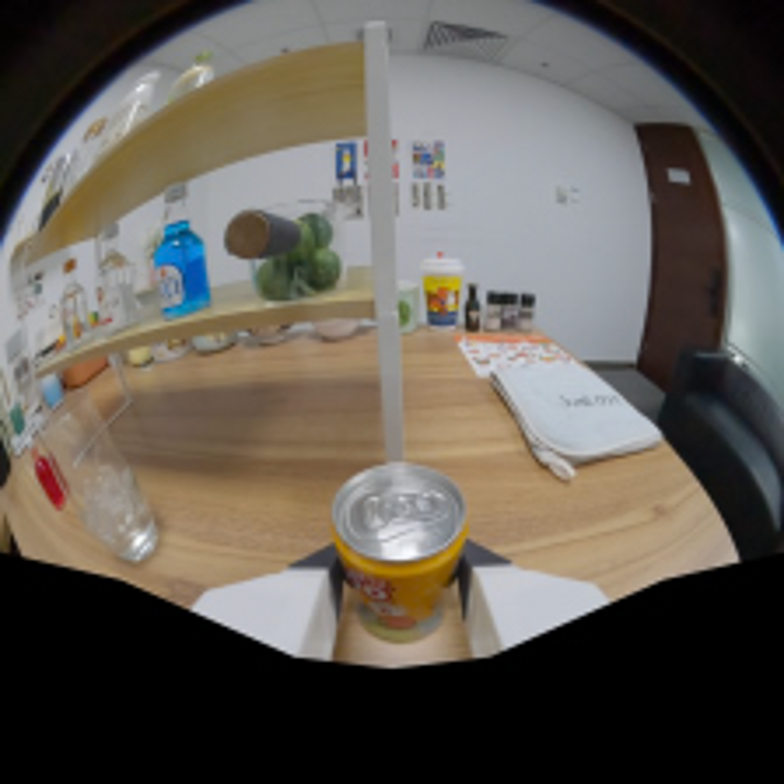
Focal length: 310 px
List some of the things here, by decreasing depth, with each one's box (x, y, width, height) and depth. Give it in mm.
- spice jar: [500, 294, 18, 38], 584 mm
- spice jar: [483, 290, 21, 42], 582 mm
- white cloth bag: [490, 360, 172, 120], 296 mm
- wooden shelf: [35, 266, 339, 112], 166 mm
- green fruit: [304, 248, 39, 42], 153 mm
- blue liquid bottle: [154, 182, 56, 136], 146 mm
- green fruit: [256, 256, 38, 45], 145 mm
- green fruit: [287, 220, 28, 46], 141 mm
- green fruit: [301, 214, 31, 34], 140 mm

